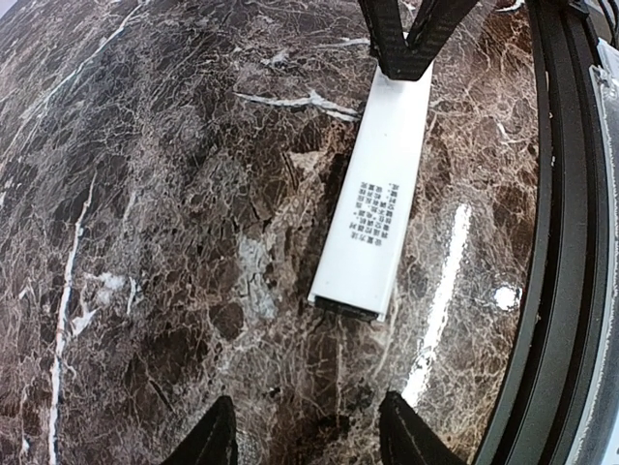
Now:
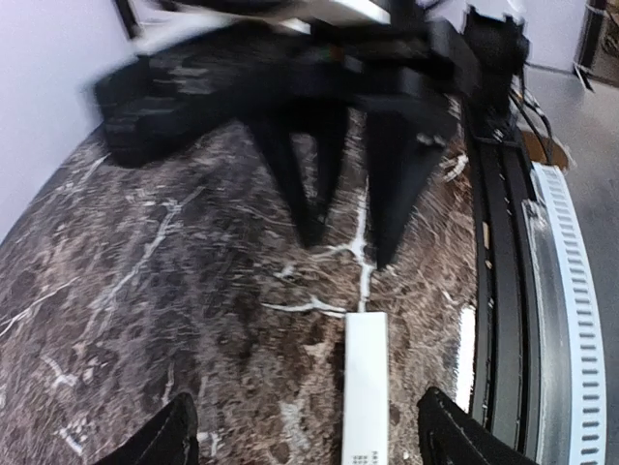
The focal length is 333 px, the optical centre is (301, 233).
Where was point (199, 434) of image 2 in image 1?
[114, 278]
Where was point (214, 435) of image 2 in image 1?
[133, 282]
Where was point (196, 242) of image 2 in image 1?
[164, 29]
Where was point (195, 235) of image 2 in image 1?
[164, 22]
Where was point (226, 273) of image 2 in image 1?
[194, 59]
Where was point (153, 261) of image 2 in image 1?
[104, 54]
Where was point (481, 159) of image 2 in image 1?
[541, 11]
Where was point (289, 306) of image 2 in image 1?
[275, 99]
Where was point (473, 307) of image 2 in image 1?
[534, 156]
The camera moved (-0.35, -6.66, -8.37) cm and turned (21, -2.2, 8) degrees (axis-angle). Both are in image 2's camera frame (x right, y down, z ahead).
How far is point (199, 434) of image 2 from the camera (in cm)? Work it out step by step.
Match in image 1: (114, 278)
Lens distortion: too large to triangulate
Depth ~ 21.6 cm
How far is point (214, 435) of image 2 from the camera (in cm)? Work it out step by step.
Match in image 1: (133, 282)
Lens distortion: too large to triangulate
Depth ~ 21.5 cm
